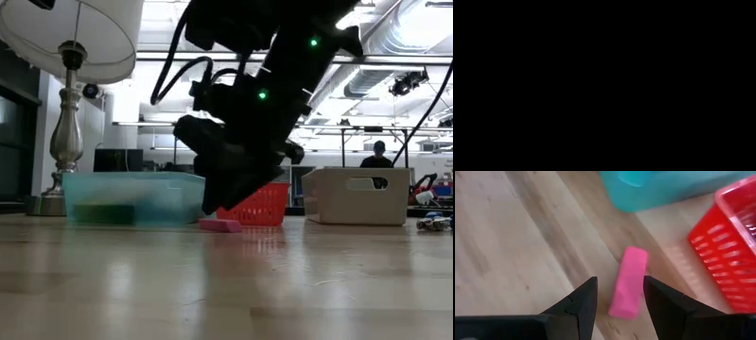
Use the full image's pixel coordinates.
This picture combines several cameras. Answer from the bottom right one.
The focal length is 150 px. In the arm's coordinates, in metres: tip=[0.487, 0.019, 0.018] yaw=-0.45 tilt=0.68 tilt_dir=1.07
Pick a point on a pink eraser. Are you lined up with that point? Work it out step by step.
Pink eraser: pixel (629, 283)
Spot straight below the gripper: (621, 283)
Offset right in the picture ≈ 0.006 m
Offset up in the picture ≈ 0.001 m
Picture right, in the arm's axes = (cos(yaw), sin(yaw)) = (cos(-0.45), sin(-0.45)) = (0.900, -0.435)
Picture up, in the arm's axes = (-sin(yaw), cos(yaw)) = (0.435, 0.900)
Move = offset right × picture right + offset up × picture up = 0.006 × (0.900, -0.435) + 0.001 × (0.435, 0.900) = (0.006, -0.002) m
Goal = tip + move = (0.487, 0.019) + (0.006, -0.002) = (0.493, 0.017) m
Distance to move = √(0.006² + (-0.002)²) = 0.006 m
Lined up (within 0.02 m)? 0.006 < 0.02, so yes
